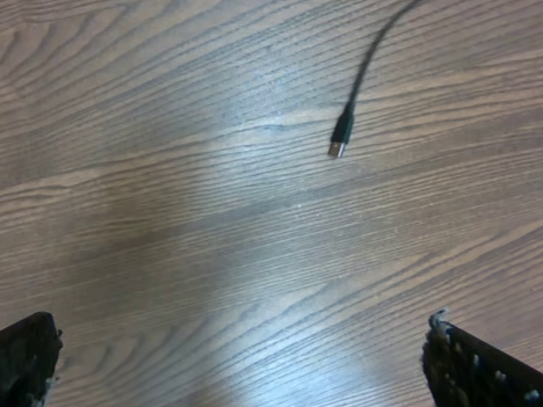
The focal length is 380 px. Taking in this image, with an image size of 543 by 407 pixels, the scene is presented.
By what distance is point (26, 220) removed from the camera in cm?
31.5

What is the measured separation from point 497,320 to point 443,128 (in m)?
0.207

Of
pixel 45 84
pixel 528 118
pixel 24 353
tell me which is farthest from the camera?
pixel 528 118

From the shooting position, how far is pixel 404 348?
0.388 meters

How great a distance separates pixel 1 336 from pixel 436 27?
39.6cm

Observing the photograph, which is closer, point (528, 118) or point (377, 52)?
point (377, 52)

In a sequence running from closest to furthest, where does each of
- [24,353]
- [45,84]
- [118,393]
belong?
[24,353] → [45,84] → [118,393]

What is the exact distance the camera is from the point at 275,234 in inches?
13.86

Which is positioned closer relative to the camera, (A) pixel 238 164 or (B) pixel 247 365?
(A) pixel 238 164

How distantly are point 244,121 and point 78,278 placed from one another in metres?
0.206

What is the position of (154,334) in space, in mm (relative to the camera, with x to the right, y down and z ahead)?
(-109, 123, 345)

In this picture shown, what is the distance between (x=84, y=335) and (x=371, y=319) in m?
0.274

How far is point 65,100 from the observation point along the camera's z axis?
309 mm

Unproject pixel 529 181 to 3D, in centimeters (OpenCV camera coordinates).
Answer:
(25.4, -2.2, 38.7)

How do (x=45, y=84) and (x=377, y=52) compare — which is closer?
(x=45, y=84)

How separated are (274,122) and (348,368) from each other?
0.252 metres

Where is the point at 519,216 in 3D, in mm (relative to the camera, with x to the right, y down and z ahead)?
(246, 13, 390)

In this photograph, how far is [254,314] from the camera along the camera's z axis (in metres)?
0.358

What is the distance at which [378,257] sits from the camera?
0.371m

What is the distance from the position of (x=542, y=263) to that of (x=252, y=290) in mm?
299

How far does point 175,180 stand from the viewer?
33.2 centimetres

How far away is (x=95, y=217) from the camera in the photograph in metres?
0.324

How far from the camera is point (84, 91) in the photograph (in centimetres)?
31.1
